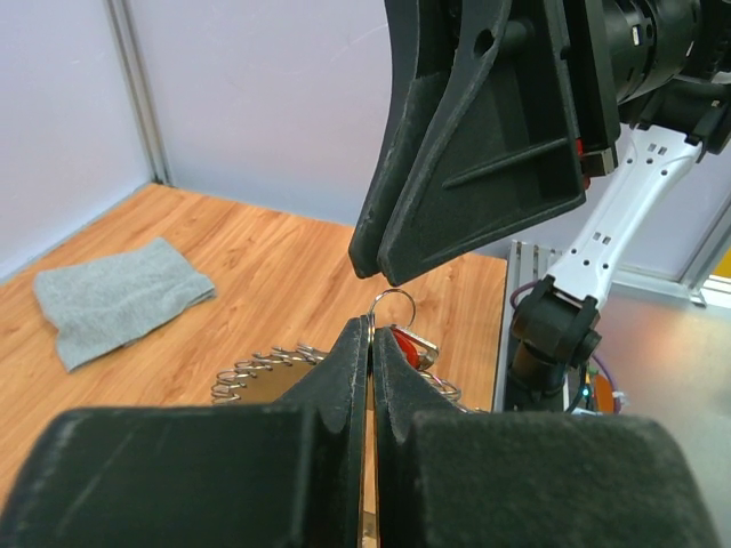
> What's the depth of point x=255, y=445 in this frame, in m? Round it. Tell me briefly.
0.03 m or so.
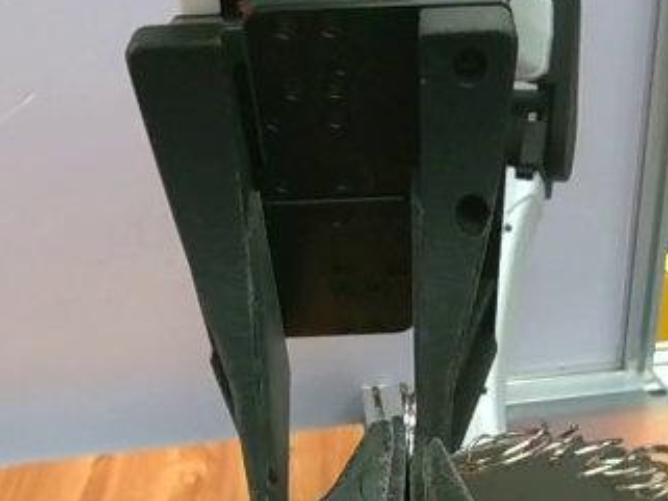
> What's the depth of point x=263, y=317 in this frame, in m? Round it. Tell me briefly.
0.19 m or so.
